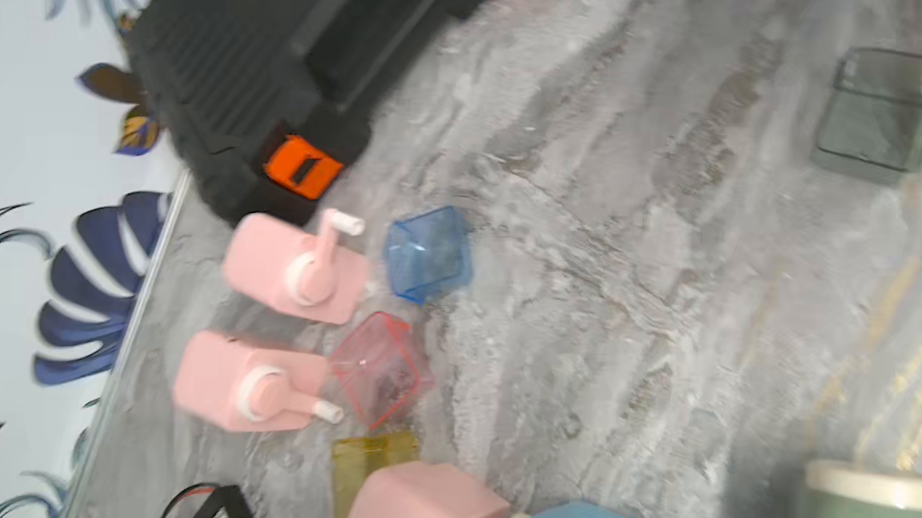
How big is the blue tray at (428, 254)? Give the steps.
Actual size ≈ 6.5 cm
Edges: (417, 215), (442, 296)
Size in the image = √((442 − 417)² + (296 − 215)²) = 85 px
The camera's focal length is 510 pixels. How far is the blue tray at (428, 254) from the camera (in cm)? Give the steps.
Distance = focal length × actual size ÷ size in the image = 510 × 6.5 ÷ 85 = 39.0 cm
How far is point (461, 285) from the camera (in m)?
0.371
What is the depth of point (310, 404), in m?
0.373
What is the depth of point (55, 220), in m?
0.486
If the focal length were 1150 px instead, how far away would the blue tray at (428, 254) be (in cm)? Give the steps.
Distance = focal length × actual size ÷ size in the image = 1150 × 6.5 ÷ 85 = 87.9 cm
